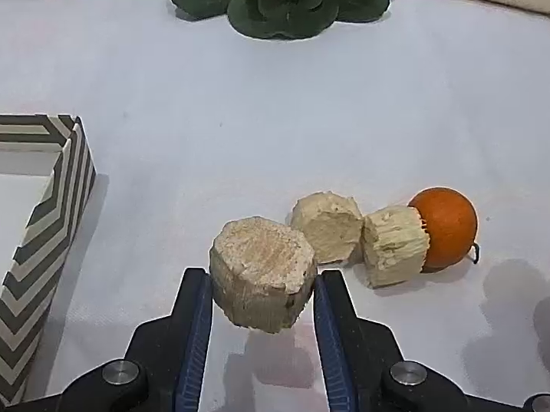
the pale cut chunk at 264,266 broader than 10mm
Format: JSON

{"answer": true}

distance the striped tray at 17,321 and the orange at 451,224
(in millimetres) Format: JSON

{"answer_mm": 156}

